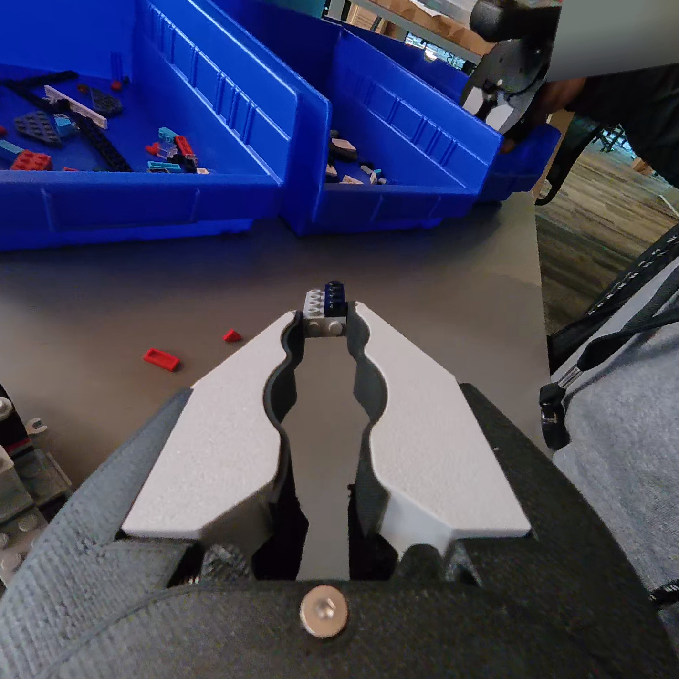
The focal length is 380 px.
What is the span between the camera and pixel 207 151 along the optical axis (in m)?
0.328

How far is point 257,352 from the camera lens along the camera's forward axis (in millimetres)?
107

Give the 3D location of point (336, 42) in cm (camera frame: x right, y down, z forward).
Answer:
(-0.6, -37.1, 49.7)

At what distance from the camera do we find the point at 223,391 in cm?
9.2

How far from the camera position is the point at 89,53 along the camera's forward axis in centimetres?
37.1

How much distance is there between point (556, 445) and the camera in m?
0.260

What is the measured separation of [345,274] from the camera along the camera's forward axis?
1.030 feet

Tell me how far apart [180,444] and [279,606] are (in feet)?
0.131

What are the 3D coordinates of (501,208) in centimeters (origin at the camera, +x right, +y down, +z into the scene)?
(23.0, -18.5, 57.2)

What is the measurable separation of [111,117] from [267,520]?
16.03 inches

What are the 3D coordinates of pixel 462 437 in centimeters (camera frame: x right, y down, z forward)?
(2.5, 2.1, 8.1)

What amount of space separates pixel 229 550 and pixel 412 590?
2.8 centimetres

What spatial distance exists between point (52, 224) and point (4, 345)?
6.5 cm

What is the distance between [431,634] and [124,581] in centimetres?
4.4

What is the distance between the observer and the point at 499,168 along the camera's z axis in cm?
58.2

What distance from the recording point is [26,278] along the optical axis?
7.88 inches

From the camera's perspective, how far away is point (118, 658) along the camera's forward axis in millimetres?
44
